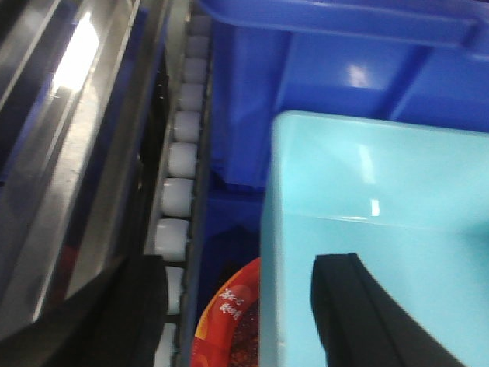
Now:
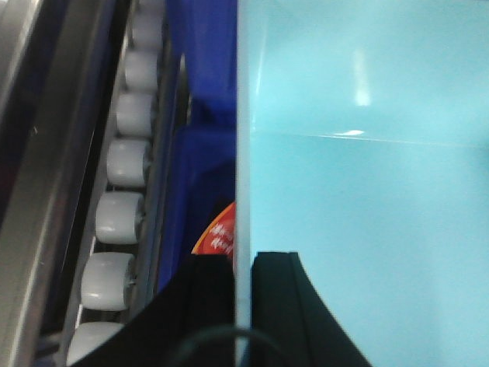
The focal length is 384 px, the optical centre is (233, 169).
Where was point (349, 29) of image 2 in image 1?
[367, 141]
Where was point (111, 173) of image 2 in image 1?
[158, 250]
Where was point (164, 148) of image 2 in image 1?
[202, 226]
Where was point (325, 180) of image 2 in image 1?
hidden
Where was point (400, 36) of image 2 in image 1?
[408, 146]
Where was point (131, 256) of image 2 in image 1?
[175, 327]
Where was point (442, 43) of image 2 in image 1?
[442, 152]
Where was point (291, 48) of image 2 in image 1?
[319, 153]
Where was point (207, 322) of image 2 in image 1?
on the gripper
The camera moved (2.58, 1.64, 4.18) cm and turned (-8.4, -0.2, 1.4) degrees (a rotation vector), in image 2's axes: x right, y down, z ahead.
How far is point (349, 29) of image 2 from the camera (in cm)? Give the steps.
Match in image 1: (367, 141)
Lens distortion: small
Without the rotation = (367, 141) rotated by (8.4, 0.2, -1.4) degrees = (370, 80)
Parallax in y = 80 - 29 = 51 px
Pixels from centre = 80 - 169 = -89 px
Depth = (focal length · move down - pixels from centre · move ahead) / parallax = (384 · 1.64 - (-89) · 4.18) / 51 = (629.76 - (-372.02)) / 51 = 1001.78 / 51 = 19.6 cm
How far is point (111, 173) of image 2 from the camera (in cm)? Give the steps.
Match in image 1: (158, 250)
Lens distortion: small
Without the rotation = (158, 250) rotated by (8.4, 0.2, -1.4) degrees = (162, 194)
Parallax in x = 162 - 111 = 51 px
Pixels from centre = 162 - 233 = -71 px
Depth = (focal length · move right - pixels from centre · move ahead) / parallax = (384 · 2.58 - (-71) · 4.18) / 51 = (990.72 - (-296.78)) / 51 = 1287.5 / 51 = 25.2 cm
